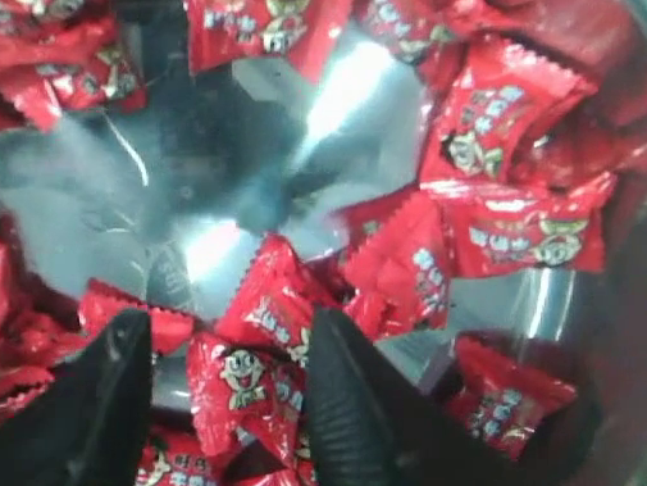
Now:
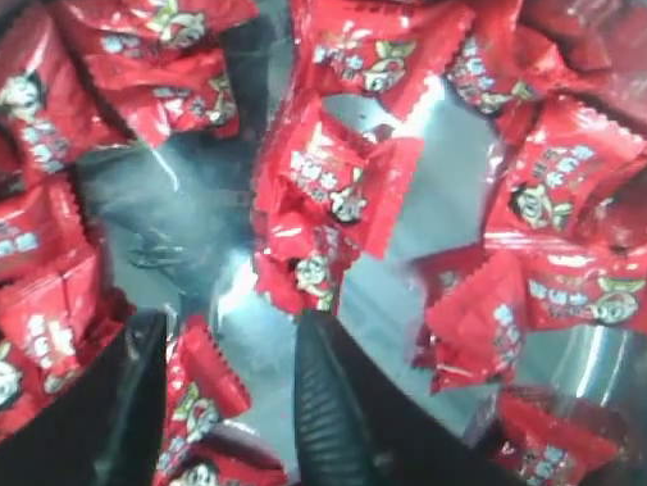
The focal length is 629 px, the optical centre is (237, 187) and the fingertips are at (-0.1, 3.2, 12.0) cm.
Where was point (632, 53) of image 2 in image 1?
out of view
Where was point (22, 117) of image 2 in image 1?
out of view
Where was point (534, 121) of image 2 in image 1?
[461, 64]
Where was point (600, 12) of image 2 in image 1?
out of view
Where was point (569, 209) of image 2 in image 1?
[501, 154]
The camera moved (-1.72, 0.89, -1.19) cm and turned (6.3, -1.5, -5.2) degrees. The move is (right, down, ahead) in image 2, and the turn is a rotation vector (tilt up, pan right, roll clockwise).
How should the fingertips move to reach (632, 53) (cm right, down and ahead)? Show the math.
Same point in image 1: out of view, so can't triangulate
Depth ≈ 13.8 cm
Right of the camera ≈ 8.5 cm
Down from the camera ≈ -2.9 cm
From the fingertips = (right, down, depth) − fingertips = (8.5, -2.9, 13.8) − (-0.1, 3.2, 12.0) = (8.6, -6.1, 1.8) cm
Between the fingers? no
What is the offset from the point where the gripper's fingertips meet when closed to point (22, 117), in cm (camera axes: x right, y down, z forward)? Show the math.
Same point in image 1: out of view, so can't triangulate
Depth ≈ 14.6 cm
Right of the camera = (x − centre x) × depth ÷ focal length = (22 − 237) × 14.6 ÷ 629 = -5.0 cm
Down from the camera = (y − centre y) × depth ÷ focal length = (117 − 187) × 14.6 ÷ 629 = -1.6 cm
From the fingertips = (right, down, depth) − fingertips = (-5.0, -1.6, 14.6) − (-0.1, 3.2, 12.0) = (-4.9, -4.8, 2.6) cm
Between the fingers? no
